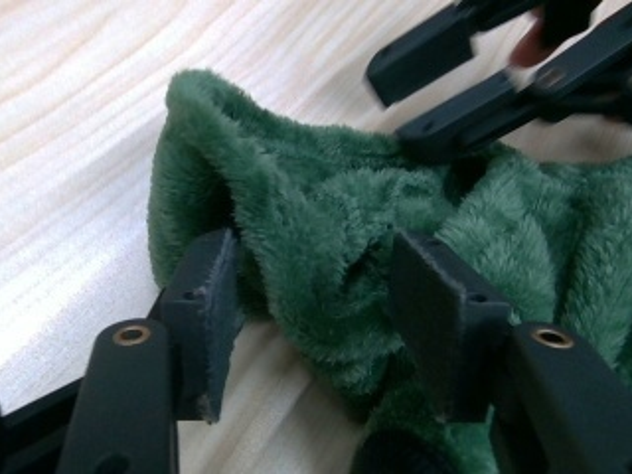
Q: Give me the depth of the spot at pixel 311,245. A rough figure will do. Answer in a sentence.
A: It's about 103 mm away.
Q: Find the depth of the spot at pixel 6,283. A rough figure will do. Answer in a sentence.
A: It's about 131 mm away.
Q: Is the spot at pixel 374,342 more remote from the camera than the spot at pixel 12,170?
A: no
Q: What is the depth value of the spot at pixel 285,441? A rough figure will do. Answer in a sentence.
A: The depth is 139 mm.
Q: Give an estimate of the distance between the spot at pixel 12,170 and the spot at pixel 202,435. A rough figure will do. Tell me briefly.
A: Just about 115 mm.
